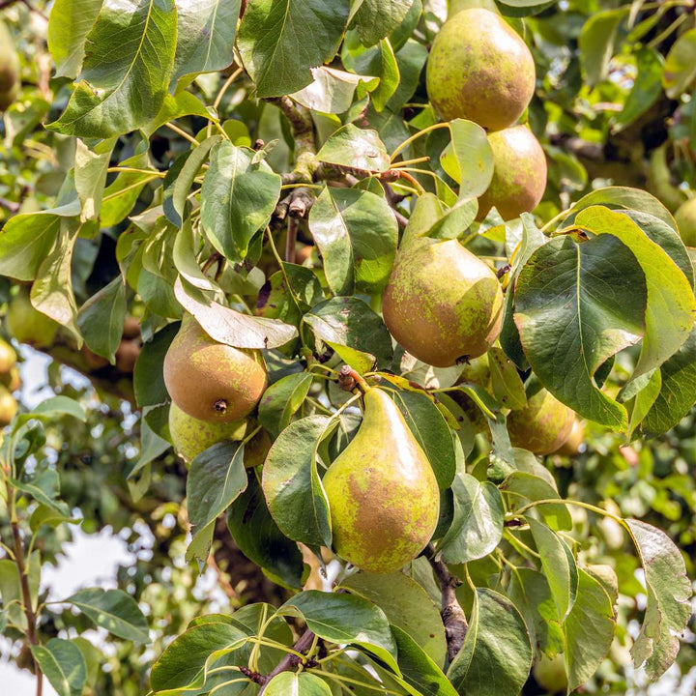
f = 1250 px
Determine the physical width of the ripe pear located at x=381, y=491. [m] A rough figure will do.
Around 0.06 m, I'd say.
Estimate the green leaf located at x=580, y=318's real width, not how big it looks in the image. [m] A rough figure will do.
About 0.07 m, judging by the image.
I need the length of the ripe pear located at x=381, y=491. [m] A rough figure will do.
Roughly 0.10 m at its longest.
